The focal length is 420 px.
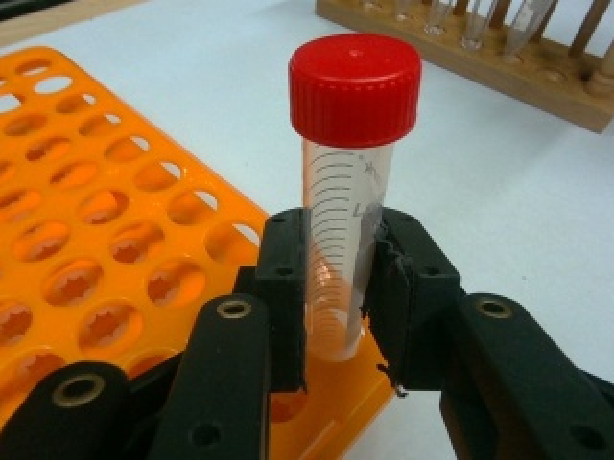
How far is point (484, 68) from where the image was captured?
11.36 inches

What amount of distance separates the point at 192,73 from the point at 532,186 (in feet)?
0.76

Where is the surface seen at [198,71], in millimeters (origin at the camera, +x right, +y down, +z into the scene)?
(-78, -113, 296)

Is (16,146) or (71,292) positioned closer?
(71,292)

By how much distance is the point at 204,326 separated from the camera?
2.57 inches

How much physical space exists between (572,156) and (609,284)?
3.64 inches

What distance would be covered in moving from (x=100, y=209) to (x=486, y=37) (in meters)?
0.30

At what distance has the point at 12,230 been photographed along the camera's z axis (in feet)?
0.45

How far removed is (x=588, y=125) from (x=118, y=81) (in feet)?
1.02

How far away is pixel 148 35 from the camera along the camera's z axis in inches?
12.92

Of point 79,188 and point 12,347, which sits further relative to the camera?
point 79,188

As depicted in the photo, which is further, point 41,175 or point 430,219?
point 430,219

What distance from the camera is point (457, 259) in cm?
19.7

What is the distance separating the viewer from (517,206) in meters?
0.22

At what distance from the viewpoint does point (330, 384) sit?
3.70 inches

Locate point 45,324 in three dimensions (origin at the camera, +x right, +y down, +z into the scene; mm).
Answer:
(-74, 27, 116)

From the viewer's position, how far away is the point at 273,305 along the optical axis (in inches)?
2.98

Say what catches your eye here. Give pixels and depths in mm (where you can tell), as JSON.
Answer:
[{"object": "orange rack", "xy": [8, 238], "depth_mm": 135}, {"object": "clear tube", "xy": [344, 250]}, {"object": "red cap", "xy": [355, 91], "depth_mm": 56}]
